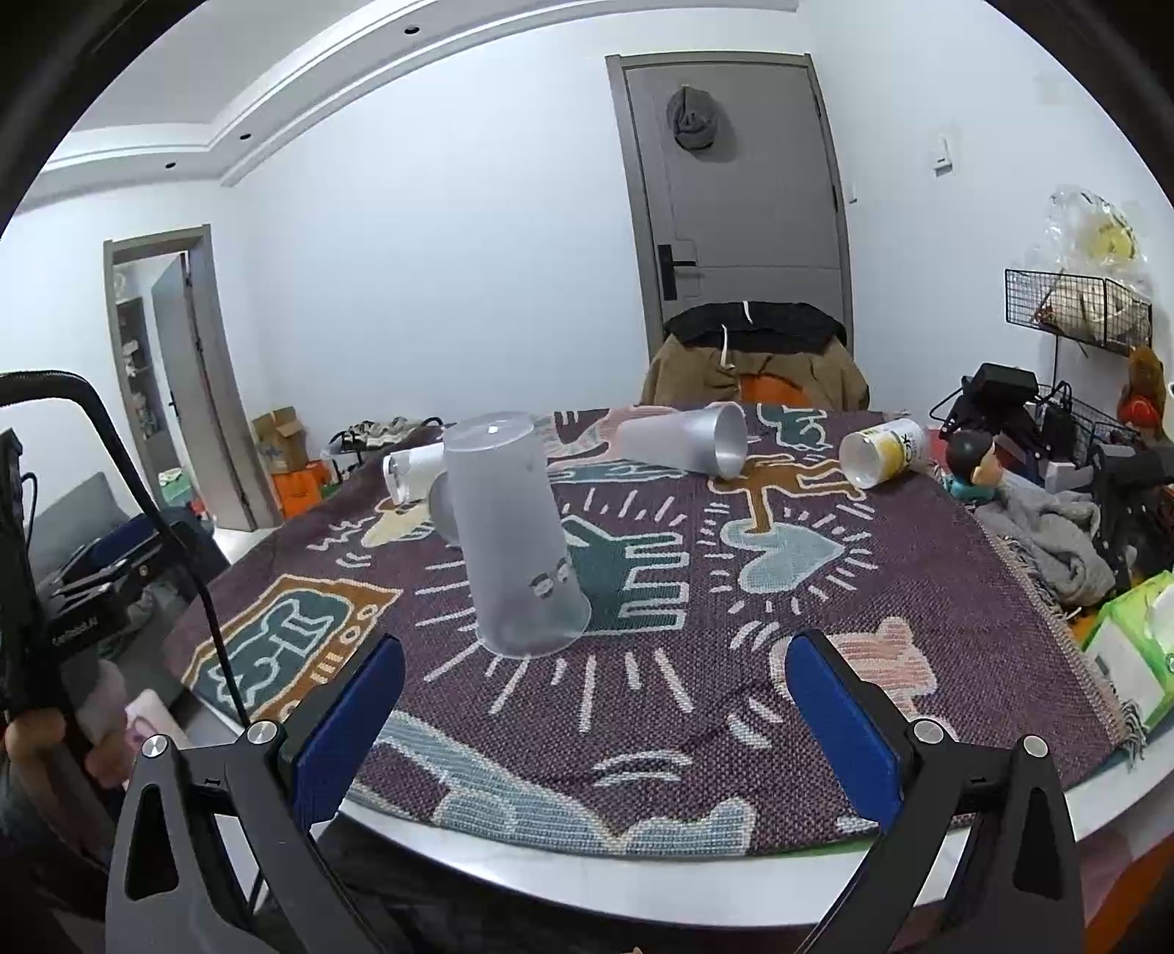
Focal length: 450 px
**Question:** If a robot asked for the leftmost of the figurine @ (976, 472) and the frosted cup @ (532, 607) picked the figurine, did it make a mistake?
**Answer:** yes

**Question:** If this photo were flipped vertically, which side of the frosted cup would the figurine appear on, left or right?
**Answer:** right

